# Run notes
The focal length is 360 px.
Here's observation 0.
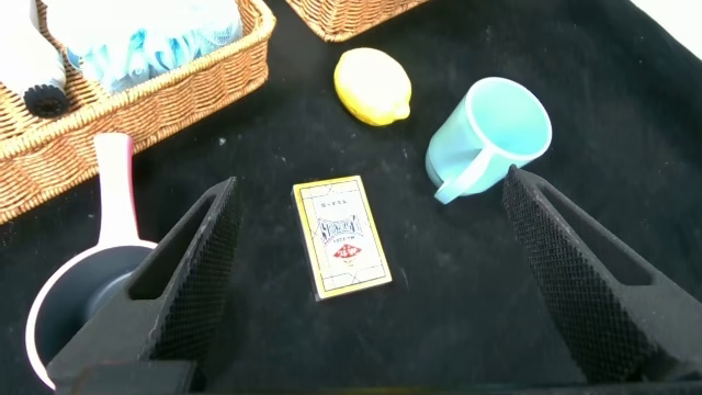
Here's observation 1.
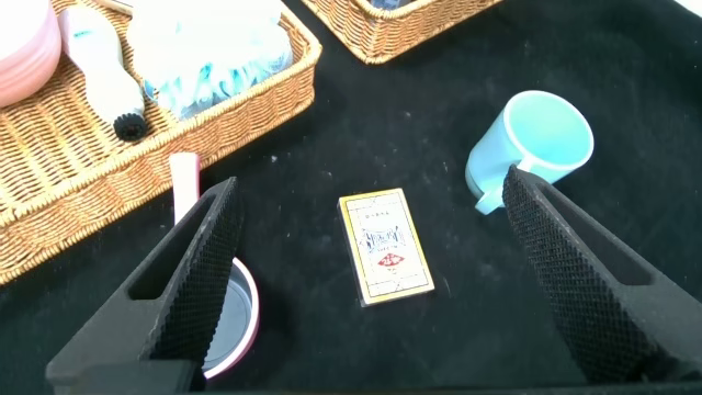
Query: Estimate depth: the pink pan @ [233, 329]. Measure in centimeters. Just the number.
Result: 27.9
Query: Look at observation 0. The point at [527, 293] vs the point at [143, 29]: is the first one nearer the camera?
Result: no
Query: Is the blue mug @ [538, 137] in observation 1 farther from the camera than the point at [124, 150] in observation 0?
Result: yes
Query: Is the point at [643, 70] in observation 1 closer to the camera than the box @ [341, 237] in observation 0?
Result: no
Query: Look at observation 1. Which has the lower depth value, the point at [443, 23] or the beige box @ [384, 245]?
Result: beige box @ [384, 245]
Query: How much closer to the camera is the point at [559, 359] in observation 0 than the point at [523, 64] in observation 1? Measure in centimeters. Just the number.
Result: 15.9
